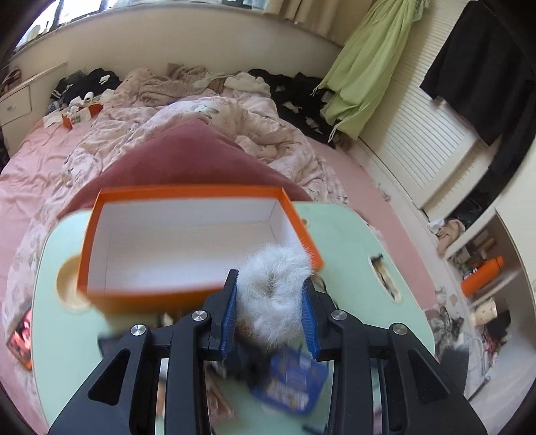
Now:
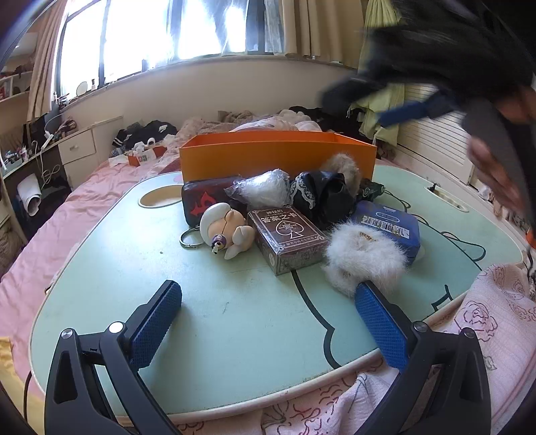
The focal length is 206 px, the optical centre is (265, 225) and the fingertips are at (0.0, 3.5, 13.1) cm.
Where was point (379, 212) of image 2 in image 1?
[290, 373]
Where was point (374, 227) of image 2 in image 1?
[275, 402]
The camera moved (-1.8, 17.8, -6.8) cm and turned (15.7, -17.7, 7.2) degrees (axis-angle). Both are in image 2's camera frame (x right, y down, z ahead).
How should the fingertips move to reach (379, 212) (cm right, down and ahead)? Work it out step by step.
In image 1: (290, 373)
Lens distortion: too large to triangulate
Estimated depth ≈ 16.5 cm
Right of the camera ≈ 10.3 cm
Down from the camera ≈ -1.1 cm
Offset = (right, down, depth) - fingertips = (10.3, -1.1, 16.5) - (0.0, 3.5, 13.1) = (10.3, -4.6, 3.4) cm
Between the fingers? no
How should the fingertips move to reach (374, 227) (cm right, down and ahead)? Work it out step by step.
In image 1: (275, 402)
Lens distortion: too large to triangulate
Estimated depth ≈ 14.8 cm
Right of the camera ≈ 8.7 cm
Down from the camera ≈ 0.2 cm
Offset = (right, down, depth) - fingertips = (8.7, 0.2, 14.8) - (0.0, 3.5, 13.1) = (8.7, -3.3, 1.7) cm
Between the fingers? no
